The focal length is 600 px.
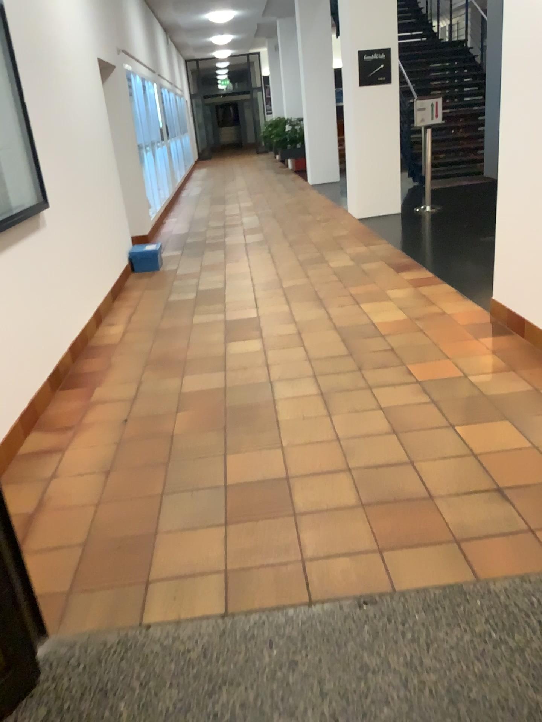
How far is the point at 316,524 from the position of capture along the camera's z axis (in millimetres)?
2107

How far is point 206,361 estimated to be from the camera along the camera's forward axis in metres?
3.69

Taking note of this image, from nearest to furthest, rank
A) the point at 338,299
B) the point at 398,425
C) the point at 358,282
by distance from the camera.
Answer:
the point at 398,425 < the point at 338,299 < the point at 358,282

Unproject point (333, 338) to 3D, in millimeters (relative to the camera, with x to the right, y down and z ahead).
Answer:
(403, -93, 3824)

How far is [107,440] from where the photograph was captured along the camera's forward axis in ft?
9.46

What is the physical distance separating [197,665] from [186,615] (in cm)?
22

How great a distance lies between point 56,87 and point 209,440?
3.01 metres

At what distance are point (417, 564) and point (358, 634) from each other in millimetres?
337

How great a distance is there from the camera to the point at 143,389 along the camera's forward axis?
340cm

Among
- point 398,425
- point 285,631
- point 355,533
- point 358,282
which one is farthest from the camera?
point 358,282

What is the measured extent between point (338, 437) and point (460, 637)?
1147 millimetres

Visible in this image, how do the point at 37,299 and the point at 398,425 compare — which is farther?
the point at 37,299

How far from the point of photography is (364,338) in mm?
3764

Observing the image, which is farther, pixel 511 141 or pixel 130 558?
pixel 511 141

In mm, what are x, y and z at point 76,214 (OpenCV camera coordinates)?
(-1406, -1009, 4367)

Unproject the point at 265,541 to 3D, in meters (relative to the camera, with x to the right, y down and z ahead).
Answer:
(-0.01, 0.64, 2.05)

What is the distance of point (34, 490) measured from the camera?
254cm

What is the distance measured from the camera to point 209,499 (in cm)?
233

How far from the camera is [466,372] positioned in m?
3.13

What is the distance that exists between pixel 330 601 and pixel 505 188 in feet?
8.95

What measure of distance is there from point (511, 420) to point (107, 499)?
68.7 inches

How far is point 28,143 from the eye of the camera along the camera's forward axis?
11.0ft

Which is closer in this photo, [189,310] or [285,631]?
[285,631]
